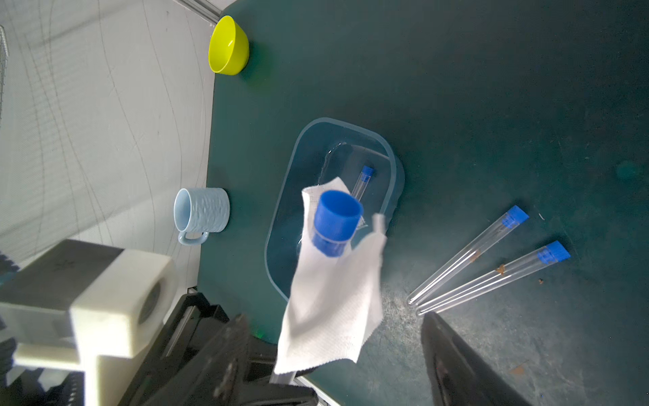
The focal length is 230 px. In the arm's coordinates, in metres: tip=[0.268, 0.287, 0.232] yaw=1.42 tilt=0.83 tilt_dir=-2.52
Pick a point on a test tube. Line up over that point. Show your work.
Test tube: pixel (510, 220)
Spot straight below the gripper: (445, 261)
Gap right in the picture ≈ 0.063 m
Gap up in the picture ≈ 0.045 m
Picture right, in the arm's axes = (cos(yaw), sin(yaw)) = (cos(1.42), sin(1.42)) = (0.150, 0.989)
Picture up, in the arm's axes = (-sin(yaw), cos(yaw)) = (-0.989, 0.150)
Move = gap right · picture right + gap up · picture up = 0.063 · (0.150, 0.989) + 0.045 · (-0.989, 0.150) = (-0.035, 0.069) m
Target = tip + move = (0.268, 0.287) + (-0.035, 0.069) = (0.233, 0.356) m
Distance to move = √((-0.035)² + 0.069²) = 0.077 m
Lined up to begin with (within 0.02 m)? 0.077 ≥ 0.02, so no
